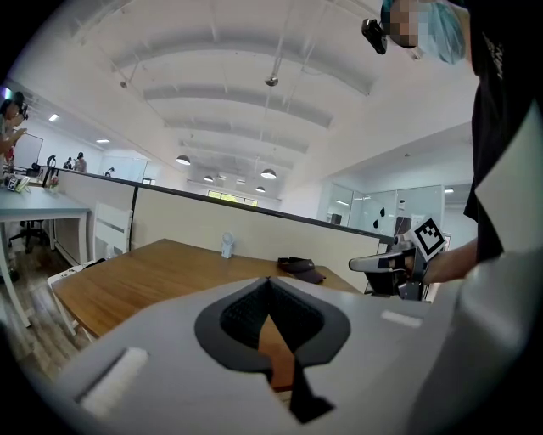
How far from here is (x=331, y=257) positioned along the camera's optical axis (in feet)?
2.597

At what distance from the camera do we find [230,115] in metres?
3.166

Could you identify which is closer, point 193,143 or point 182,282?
point 182,282

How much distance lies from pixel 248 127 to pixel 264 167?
2.484 m

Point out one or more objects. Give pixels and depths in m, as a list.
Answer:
- fan (226, 245): 0.604 m

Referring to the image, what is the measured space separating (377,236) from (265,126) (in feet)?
13.444

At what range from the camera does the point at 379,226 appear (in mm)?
3142

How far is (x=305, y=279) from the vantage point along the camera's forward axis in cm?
51.3

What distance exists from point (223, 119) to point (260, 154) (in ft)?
6.738

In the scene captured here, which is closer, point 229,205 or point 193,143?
point 229,205

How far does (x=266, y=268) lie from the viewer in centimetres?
59.0

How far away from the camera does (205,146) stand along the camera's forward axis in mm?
4766

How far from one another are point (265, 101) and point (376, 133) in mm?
2631

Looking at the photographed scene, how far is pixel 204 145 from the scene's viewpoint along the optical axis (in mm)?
4691

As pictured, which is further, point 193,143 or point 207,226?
point 193,143

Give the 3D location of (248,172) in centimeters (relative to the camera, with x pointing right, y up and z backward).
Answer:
(-108.4, 214.5, -613.7)

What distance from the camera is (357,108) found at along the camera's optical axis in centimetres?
188.0

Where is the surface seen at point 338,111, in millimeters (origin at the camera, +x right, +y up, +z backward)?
(1711, 2569, -2438)
